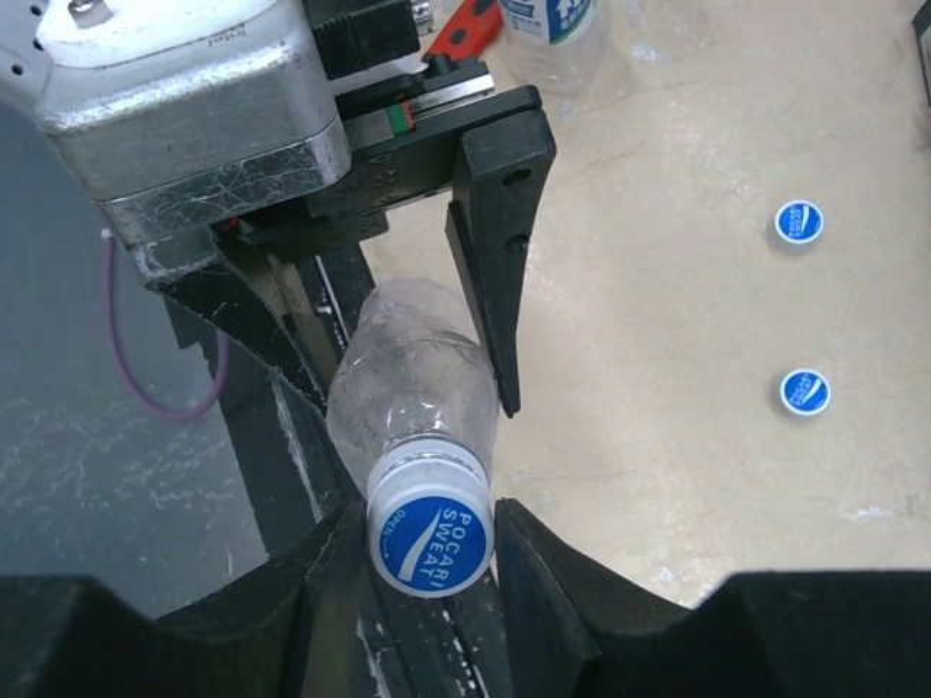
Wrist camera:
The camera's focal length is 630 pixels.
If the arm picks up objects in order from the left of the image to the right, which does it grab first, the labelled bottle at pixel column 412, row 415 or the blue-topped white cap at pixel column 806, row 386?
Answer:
the labelled bottle
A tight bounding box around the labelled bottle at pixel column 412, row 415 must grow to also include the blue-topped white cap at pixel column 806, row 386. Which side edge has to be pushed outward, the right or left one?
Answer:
right
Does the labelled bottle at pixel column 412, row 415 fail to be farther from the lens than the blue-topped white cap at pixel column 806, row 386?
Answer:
yes
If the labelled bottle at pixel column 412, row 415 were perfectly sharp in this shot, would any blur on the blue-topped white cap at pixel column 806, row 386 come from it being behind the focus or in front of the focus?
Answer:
behind the focus
